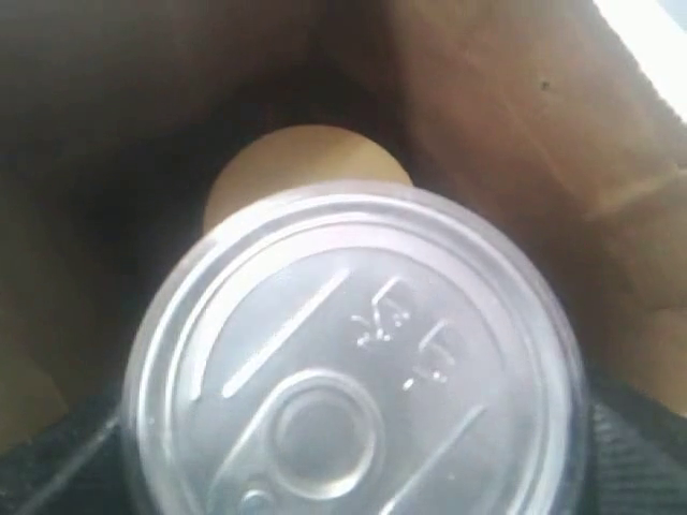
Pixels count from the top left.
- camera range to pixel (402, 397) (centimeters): 7
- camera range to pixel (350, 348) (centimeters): 7
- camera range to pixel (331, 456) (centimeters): 7
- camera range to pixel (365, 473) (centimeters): 7
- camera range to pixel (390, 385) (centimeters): 7
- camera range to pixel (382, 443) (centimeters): 7
